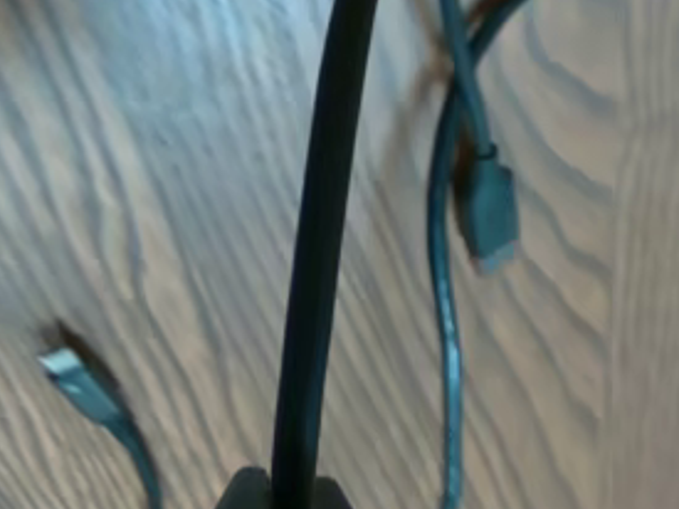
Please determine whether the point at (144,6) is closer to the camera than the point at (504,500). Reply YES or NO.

YES

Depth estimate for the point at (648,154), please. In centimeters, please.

It's about 23.4 cm away.

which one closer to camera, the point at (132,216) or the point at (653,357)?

It's the point at (132,216).

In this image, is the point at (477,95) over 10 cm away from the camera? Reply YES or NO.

YES

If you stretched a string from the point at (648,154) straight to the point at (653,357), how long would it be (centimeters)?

Approximately 9.3 cm.

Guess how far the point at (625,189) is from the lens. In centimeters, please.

It's 23.9 cm away.

